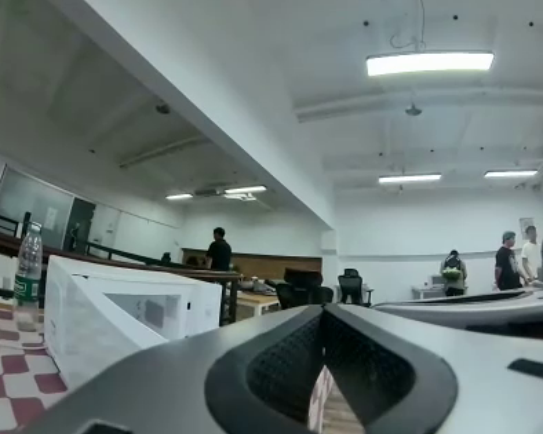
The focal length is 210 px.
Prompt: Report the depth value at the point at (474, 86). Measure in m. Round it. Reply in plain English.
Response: Looks like 1.7 metres.

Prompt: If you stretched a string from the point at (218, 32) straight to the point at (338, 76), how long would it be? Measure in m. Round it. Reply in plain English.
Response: Around 1.7 metres.

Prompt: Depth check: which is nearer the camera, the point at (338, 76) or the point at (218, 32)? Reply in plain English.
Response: Going with the point at (218, 32).

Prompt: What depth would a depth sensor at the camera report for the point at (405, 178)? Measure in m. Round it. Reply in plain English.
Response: Its depth is about 3.3 metres.

